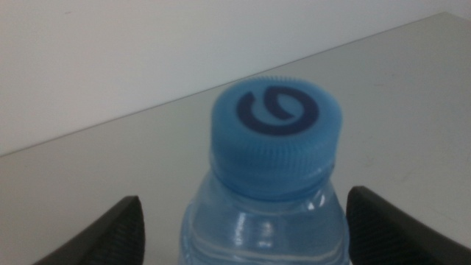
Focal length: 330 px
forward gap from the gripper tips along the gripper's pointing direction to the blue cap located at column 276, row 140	222mm
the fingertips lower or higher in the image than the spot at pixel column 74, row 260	Higher
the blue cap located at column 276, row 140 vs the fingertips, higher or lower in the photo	Higher
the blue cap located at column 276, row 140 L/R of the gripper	Right
